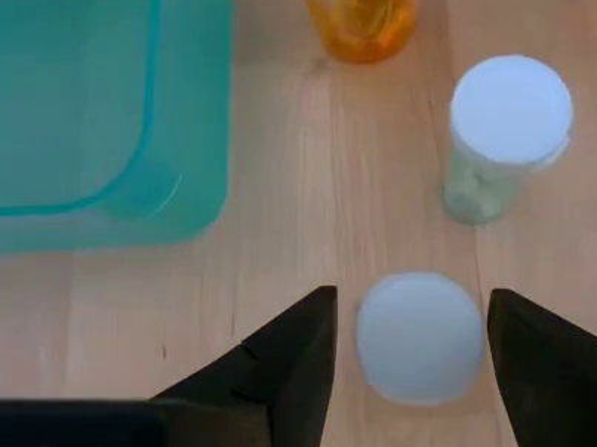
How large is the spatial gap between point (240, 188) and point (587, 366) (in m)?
0.135

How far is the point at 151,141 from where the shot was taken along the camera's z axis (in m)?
0.116

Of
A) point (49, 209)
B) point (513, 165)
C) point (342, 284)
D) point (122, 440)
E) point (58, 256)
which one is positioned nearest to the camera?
point (122, 440)

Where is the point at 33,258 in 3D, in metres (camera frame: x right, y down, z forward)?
(-0.095, 0.013, 0.190)

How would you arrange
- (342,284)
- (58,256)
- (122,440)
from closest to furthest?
1. (122,440)
2. (342,284)
3. (58,256)

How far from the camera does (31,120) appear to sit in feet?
0.672

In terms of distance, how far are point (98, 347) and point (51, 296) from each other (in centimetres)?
2.7

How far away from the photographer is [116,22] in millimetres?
208

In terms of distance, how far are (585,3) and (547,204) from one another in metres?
0.082

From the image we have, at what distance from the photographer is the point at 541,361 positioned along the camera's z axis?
74mm

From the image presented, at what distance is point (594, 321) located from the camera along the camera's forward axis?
14.0cm

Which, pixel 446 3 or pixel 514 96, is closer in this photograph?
pixel 514 96

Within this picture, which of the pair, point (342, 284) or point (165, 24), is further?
point (342, 284)

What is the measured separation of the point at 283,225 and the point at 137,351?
2.58 inches

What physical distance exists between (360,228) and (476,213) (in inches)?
1.55

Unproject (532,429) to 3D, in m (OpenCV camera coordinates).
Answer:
(0.041, 0.036, 0.078)

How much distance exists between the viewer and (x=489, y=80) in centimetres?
10.2

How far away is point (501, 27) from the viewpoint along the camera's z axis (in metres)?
0.171

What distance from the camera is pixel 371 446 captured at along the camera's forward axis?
147 mm

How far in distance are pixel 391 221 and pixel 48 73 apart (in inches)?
5.96

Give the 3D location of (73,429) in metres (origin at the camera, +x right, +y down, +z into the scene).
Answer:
(-0.016, 0.015, 0.037)

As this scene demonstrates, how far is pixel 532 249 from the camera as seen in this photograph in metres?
0.150

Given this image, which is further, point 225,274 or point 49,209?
point 225,274
